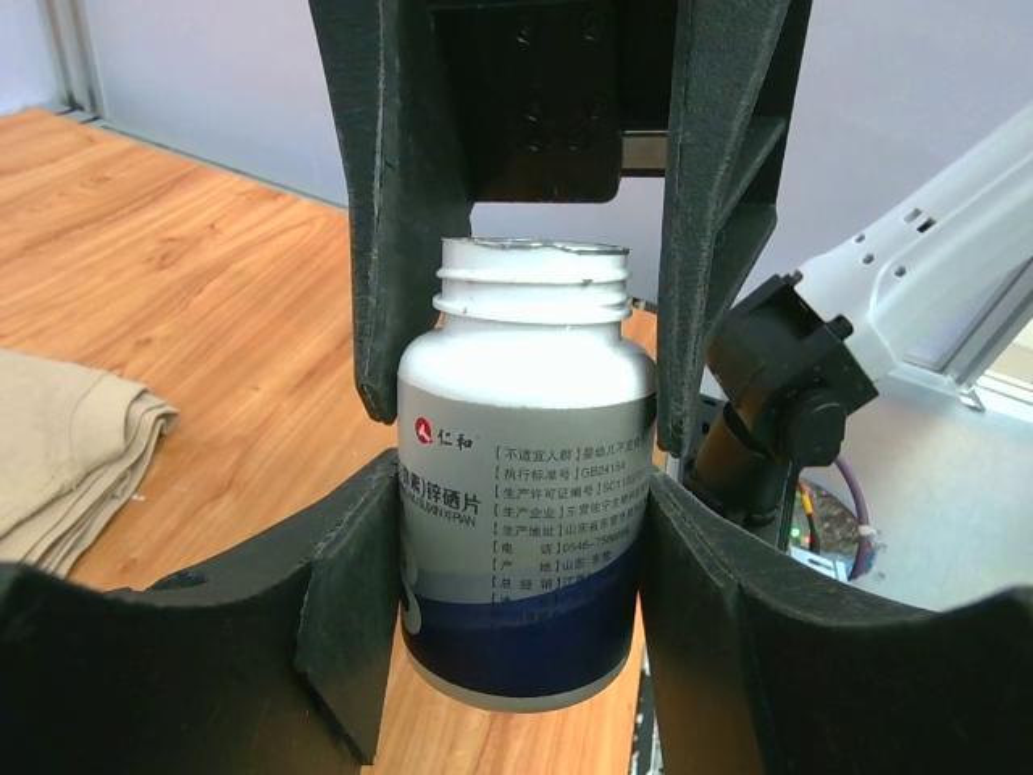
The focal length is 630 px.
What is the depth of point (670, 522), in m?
0.109
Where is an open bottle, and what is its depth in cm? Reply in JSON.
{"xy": [525, 485], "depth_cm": 10.3}
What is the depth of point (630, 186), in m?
0.647
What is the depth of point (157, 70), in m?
0.695
